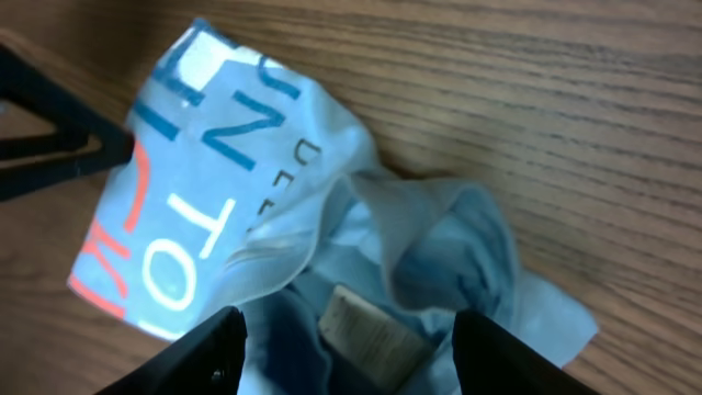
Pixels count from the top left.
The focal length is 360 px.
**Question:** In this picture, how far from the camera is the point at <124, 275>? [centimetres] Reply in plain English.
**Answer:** Along the camera's viewing axis, the point at <124, 275> is 19.0 centimeters out.

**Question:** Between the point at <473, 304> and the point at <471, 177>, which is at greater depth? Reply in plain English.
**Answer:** Given the point at <473, 304> and the point at <471, 177>, the farther one from the lens is the point at <471, 177>.

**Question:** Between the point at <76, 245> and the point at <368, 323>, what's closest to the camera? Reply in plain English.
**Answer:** Of the point at <76, 245> and the point at <368, 323>, the camera is closer to the point at <368, 323>.

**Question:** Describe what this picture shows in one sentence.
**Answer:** A crumpled light blue cloth with printed lettering lies on a brown wood-grain surface, with black gripper parts at the edges of the view.

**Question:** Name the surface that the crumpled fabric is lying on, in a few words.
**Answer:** On a brown wood-grain surface.

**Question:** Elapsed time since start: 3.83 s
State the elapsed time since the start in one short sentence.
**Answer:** The elapsed time since the start is 3.83 s.

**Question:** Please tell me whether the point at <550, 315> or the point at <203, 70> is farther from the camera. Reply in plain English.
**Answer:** Comparing the point at <203, 70> and the point at <550, 315>, the more distant object is the point at <203, 70>.

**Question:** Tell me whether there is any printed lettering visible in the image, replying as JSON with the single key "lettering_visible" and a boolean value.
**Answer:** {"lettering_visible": true}

